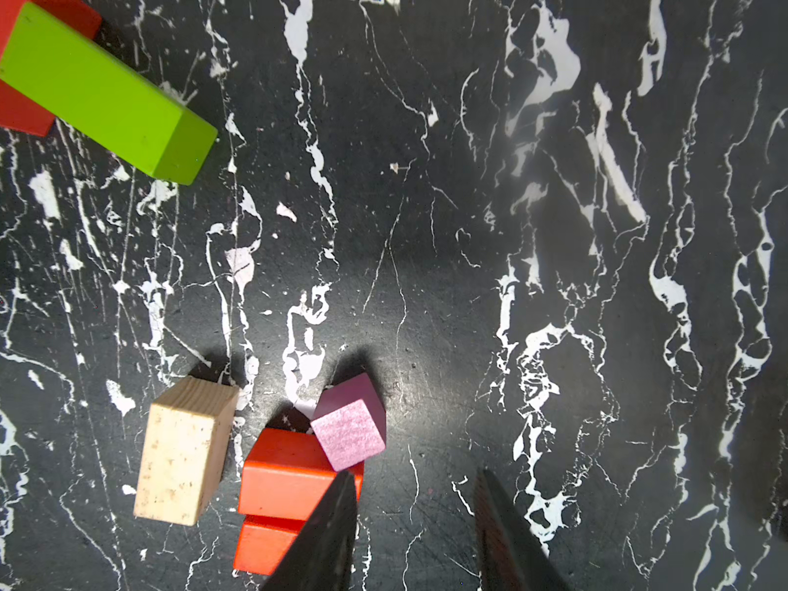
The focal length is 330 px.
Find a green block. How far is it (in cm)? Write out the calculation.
Location: (55, 66)
Opposite edges: (82, 132), (125, 66)
Size in the image = √((125 − 82)² + (132 − 66)²) = 79 px
Real size ≈ 3.0 cm
Depth = focal length × real size / size in the image = 330 × 3.0 / 79 = 12.5 cm
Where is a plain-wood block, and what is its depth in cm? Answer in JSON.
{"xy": [193, 413], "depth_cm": 15.8}
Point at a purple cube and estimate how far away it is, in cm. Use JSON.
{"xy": [347, 421], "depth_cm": 16.5}
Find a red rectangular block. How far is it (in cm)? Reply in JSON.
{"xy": [288, 475], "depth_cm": 16.7}
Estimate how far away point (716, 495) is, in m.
0.234
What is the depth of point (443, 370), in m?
0.196
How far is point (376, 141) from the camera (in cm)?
16.8
